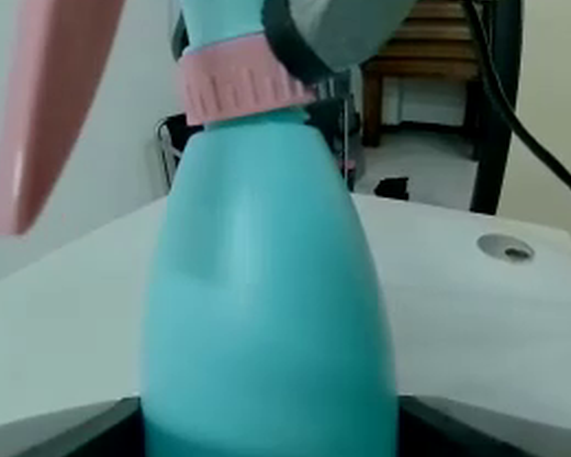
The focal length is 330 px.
Question: Next, the distance between the bottle seen at column 266, row 326 and the spot at pixel column 547, row 49.
Answer: roughly 1.789m

Question: Has the bottle seen at column 266, row 326 got more than 0.02m of space between it and the camera?
Answer: yes

Question: quick q: the spot at pixel column 363, row 418 under 0.1m from the cam?
Answer: yes

Question: The spot at pixel column 475, row 269 vs the spot at pixel column 132, row 132: is the first one nearer the camera?
Answer: yes

Question: When you look at this picture and think about how far things are from the camera, which would you say is nearer, the spot at pixel column 97, row 214 or the spot at pixel column 435, row 128?
Answer: The spot at pixel column 97, row 214 is closer.

Question: Need the farther of the spot at pixel column 299, row 262 and the spot at pixel column 547, row 49 from the camera.
Answer: the spot at pixel column 547, row 49

Question: Distance between the spot at pixel column 435, row 128 and the spot at pixel column 363, row 418 please
Answer: It comes to 4.783m.

